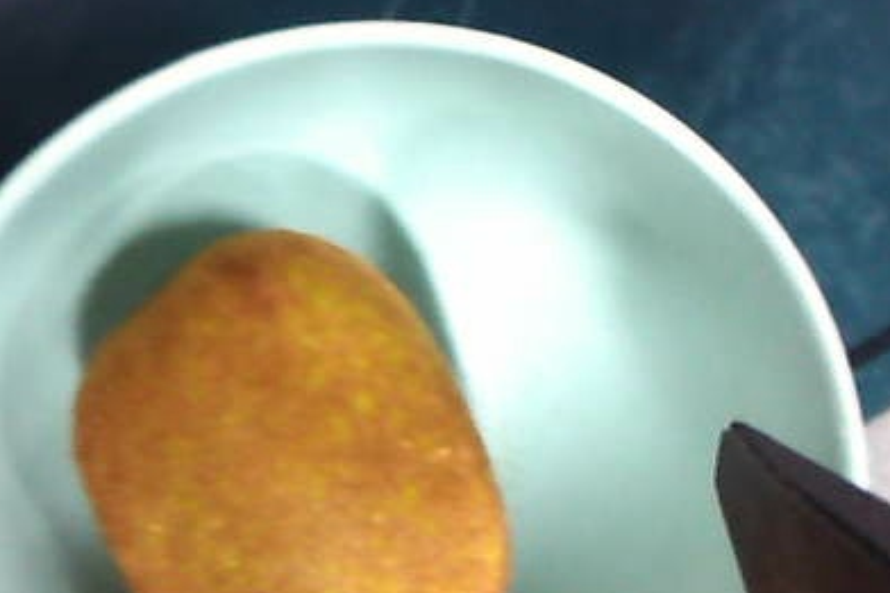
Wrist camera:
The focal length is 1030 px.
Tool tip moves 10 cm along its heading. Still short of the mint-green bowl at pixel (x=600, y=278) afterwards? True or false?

false

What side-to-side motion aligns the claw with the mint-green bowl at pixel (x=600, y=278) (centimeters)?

4.3 cm right

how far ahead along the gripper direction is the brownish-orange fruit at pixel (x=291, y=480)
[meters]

0.012 m

